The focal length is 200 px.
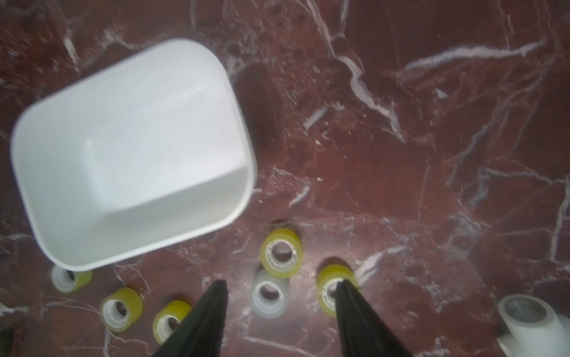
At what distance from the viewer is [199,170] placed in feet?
0.815

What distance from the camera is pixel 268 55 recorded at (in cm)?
23.6

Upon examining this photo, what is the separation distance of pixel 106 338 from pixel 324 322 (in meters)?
0.305

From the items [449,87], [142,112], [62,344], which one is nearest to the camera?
[449,87]

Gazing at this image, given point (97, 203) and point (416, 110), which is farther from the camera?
point (97, 203)

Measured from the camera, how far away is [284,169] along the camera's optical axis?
0.788 feet

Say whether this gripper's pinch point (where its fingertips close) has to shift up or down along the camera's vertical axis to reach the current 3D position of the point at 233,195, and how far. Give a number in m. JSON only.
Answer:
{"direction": "up", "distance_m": 0.029}

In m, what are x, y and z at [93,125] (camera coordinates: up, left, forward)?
(0.058, 0.235, 0.251)

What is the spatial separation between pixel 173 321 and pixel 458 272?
0.351 m

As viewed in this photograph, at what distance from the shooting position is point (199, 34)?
24.5 cm

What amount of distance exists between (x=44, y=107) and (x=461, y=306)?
0.486m

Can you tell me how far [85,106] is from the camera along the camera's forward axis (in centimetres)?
21.9

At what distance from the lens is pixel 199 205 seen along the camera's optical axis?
0.248 m

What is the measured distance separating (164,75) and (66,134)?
146 millimetres

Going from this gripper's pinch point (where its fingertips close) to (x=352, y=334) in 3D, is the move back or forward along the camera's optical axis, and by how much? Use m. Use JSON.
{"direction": "back", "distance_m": 0.017}

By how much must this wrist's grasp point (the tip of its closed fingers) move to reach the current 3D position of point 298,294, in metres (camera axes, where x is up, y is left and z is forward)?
(-0.085, -0.022, 0.151)

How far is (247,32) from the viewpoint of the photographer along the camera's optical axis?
0.779ft

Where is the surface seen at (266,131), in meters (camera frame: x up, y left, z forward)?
(0.050, 0.016, 0.240)

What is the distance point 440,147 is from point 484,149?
0.043 meters

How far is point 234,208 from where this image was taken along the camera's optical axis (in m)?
0.189

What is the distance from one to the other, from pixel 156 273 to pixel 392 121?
13.52 inches

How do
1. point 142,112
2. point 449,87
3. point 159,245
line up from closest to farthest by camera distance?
1. point 159,245
2. point 449,87
3. point 142,112

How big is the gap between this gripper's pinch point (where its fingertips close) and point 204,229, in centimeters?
11.3

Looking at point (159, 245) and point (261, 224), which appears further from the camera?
point (261, 224)

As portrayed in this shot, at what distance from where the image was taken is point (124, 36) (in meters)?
0.257

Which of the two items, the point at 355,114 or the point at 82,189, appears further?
the point at 82,189

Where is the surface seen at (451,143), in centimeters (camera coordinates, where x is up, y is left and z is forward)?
(3.3, -18.6, 21.7)
